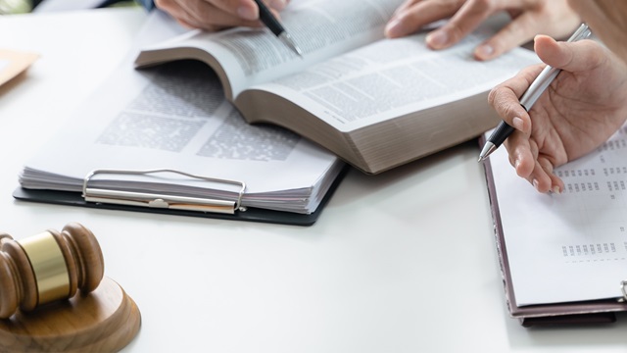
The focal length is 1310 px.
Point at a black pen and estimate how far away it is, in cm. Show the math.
Location: (529, 98)
Endpoints: (479, 161), (587, 25)
Apparent size = sqrt((587 - 479)**2 + (161 - 25)**2) = 174 px
Actual size ~ 12.4 cm
Depth = focal length * actual size / apparent size = 1310 * 12.4 / 174 = 93.4 cm
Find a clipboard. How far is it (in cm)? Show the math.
Location: (177, 203)
Endpoints: (13, 194), (324, 206)
Apparent size = sqrt((324 - 13)**2 + (206 - 194)**2) = 311 px
Actual size ~ 22.9 cm
Depth = focal length * actual size / apparent size = 1310 * 22.9 / 311 = 96.5 cm
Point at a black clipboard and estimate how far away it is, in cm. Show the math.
Location: (239, 215)
Endpoints: (13, 194), (321, 212)
Apparent size = sqrt((321 - 13)**2 + (212 - 194)**2) = 309 px
Actual size ~ 22.5 cm
Depth = focal length * actual size / apparent size = 1310 * 22.5 / 309 = 95.4 cm
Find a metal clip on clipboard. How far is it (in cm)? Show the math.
Location: (163, 198)
Endpoints: (82, 188), (241, 200)
Apparent size = sqrt((241 - 82)**2 + (200 - 188)**2) = 159 px
Actual size ~ 11.7 cm
Depth = focal length * actual size / apparent size = 1310 * 11.7 / 159 = 96.4 cm
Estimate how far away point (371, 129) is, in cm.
97.9
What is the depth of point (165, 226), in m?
0.945
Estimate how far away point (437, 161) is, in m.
1.009
